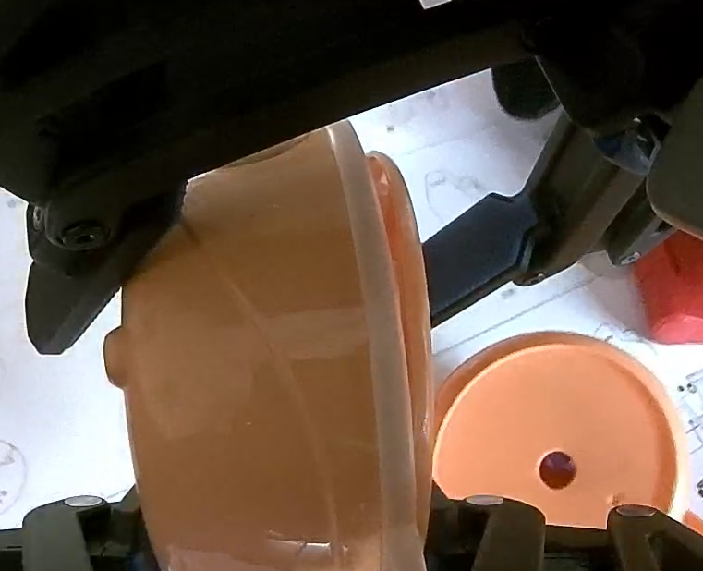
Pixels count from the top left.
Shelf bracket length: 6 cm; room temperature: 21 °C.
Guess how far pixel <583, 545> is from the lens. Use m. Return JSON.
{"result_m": 0.09}
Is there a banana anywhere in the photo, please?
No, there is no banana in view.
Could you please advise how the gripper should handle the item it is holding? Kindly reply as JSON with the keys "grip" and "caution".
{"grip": "Hold it gently but steadily by its wall", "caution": "Avoid squeezing hard, as the thin plastic-looking wall may flex or slip"}
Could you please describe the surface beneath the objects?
It is a white surface with faint line drawings or printed markings on it.
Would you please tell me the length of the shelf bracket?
The shelf bracket is 6 cm long.
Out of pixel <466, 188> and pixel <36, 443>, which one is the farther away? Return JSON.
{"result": "pixel <466, 188>"}
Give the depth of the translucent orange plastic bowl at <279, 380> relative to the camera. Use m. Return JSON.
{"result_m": 0.09}
